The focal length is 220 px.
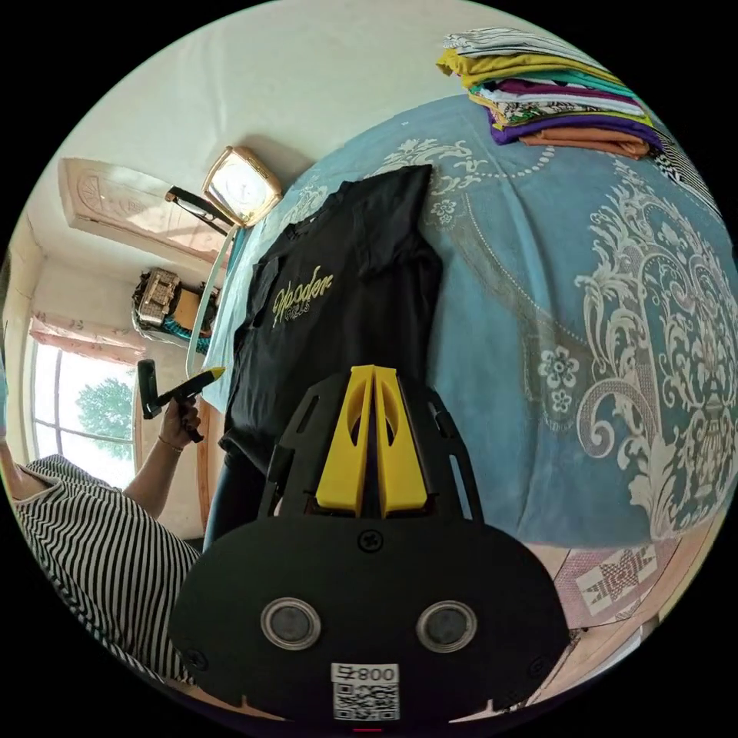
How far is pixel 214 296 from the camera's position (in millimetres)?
2306

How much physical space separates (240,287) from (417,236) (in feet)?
3.093

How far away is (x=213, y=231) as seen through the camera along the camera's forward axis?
1.342 meters

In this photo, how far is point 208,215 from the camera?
1.034 meters

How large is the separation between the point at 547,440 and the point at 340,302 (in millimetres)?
392

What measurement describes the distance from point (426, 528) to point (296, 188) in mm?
1233

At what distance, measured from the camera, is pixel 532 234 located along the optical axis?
0.209 meters

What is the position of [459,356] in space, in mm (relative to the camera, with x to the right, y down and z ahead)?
(109, -22, 253)

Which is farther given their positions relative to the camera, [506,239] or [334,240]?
[334,240]

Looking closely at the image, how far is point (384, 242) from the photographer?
349 mm

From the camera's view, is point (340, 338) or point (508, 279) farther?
point (340, 338)

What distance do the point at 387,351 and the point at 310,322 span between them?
0.225 meters

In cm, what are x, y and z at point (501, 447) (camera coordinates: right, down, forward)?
(14.0, 7.9, 19.9)

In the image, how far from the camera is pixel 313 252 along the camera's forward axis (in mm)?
515

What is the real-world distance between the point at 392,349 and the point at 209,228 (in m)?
2.159

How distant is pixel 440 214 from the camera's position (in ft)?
1.006

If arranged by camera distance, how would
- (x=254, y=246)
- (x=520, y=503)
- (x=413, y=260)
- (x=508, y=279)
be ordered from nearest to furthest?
(x=520, y=503)
(x=508, y=279)
(x=413, y=260)
(x=254, y=246)

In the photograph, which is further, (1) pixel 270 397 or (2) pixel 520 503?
(1) pixel 270 397

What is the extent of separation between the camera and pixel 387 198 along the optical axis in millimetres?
380

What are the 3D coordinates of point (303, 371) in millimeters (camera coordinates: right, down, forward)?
(-144, -4, 437)

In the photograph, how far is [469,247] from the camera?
0.878 feet

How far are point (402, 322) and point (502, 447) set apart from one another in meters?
0.210

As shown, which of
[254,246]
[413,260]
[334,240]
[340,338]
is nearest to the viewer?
[413,260]
